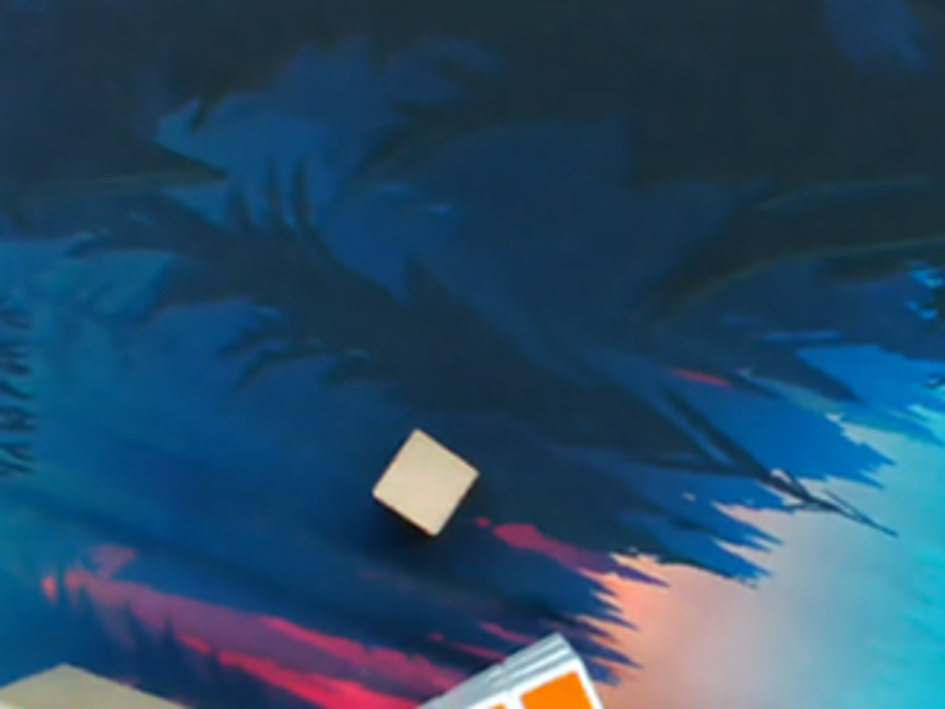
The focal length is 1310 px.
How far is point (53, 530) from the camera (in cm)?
35.1
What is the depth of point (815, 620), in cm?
37.1
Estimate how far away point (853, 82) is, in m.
0.369
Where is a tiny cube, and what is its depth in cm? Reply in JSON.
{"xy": [524, 704], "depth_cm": 30.8}
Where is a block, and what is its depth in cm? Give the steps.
Position in the image: (425, 480)
Edges: (404, 514), (449, 450)
Size in pixels = √((449 - 404)² + (514 - 450)²) = 78 px
Real size ≈ 2.0 cm
Depth = focal length · real size / size in pixels = 1310 · 2.0 / 78 = 33.6 cm
